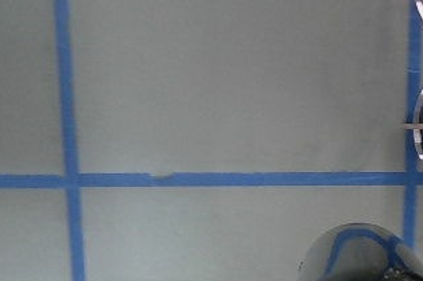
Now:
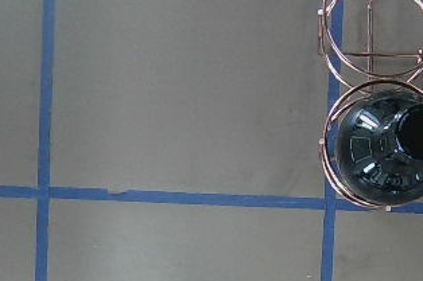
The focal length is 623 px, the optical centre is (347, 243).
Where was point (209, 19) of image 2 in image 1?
out of view
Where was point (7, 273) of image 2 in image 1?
[38, 275]
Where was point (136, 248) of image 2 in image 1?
[188, 239]
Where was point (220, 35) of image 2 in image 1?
out of view
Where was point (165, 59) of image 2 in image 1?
[207, 9]
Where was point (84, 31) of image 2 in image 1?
out of view
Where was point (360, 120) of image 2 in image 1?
out of view
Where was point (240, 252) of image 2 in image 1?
[308, 238]
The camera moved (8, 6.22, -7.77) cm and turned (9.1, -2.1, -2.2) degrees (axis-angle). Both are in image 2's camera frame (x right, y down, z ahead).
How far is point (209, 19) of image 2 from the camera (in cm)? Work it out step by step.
Match in image 1: out of view, so can't triangulate
Estimated depth: about 52.9 cm
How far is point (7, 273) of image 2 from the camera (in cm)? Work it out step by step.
Match in image 1: (38, 275)
Lens distortion: small
Without the rotation = (38, 275) rotated by (-9.1, 2.1, 2.2) degrees = (57, 363)
Shift in y = 363 - 273 = 90 px
Pixels from centre = 363 - 243 = 120 px
Depth = (focal length * move down - pixels from centre * move ahead) / shift = (623 * 6.22 - 120 * (-7.77)) / 90 = (3875.06 - (-932.4)) / 90 = 4807.46 / 90 = 53.4 cm
